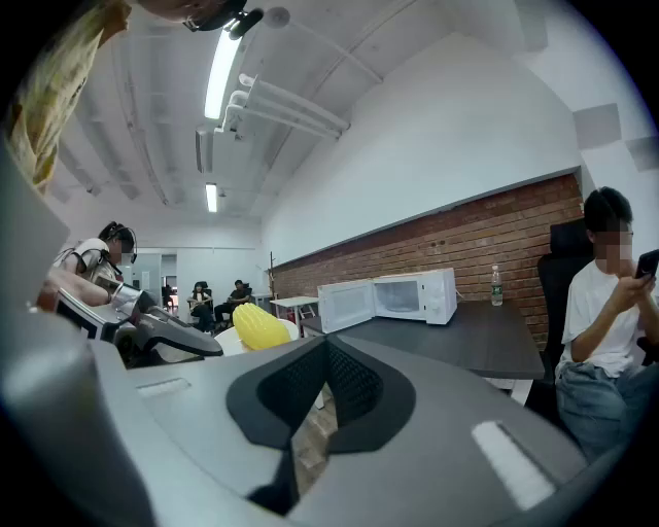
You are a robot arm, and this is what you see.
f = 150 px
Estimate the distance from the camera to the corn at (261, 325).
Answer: 0.19 m
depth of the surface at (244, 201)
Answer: 3.50 m
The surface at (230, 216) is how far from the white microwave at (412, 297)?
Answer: 4.84 m
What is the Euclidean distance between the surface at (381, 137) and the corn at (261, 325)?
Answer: 1.70 m
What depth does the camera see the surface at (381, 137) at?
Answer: 1.20 m
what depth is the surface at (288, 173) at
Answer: 2.72 m
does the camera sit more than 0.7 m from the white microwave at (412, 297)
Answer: Yes
